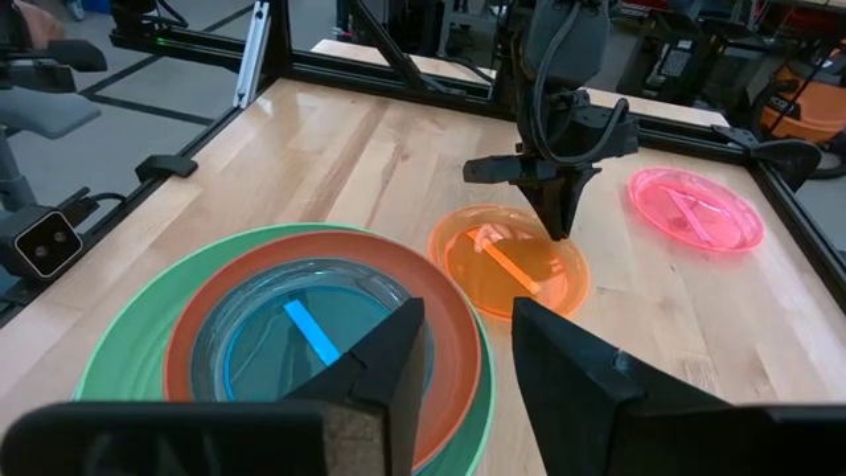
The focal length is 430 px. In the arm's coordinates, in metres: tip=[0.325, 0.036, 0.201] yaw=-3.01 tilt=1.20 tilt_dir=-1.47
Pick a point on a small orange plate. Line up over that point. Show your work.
Small orange plate: pixel (495, 250)
Spot straight below the gripper: below the picture
Error right in the picture ≈ 0.079 m
Error up in the picture ≈ 0.251 m
Picture right, in the arm's axes = (cos(yaw), sin(yaw)) = (cos(-3.01), sin(-3.01)) = (-0.991, -0.131)
Picture up, in the arm's axes = (-sin(yaw), cos(yaw)) = (0.131, -0.991)
Move = error right × picture right + error up × picture up = 0.079 × (-0.991, -0.131) + 0.251 × (0.131, -0.991) = (-0.045, -0.259) m
Target = tip + move = (0.325, 0.036) + (-0.045, -0.259) = (0.280, -0.223) m
Length of the move = √((-0.045)² + (-0.259)²) = 0.263 m
Lined up already (within 0.02 m)? 0.263 ≥ 0.02, so no
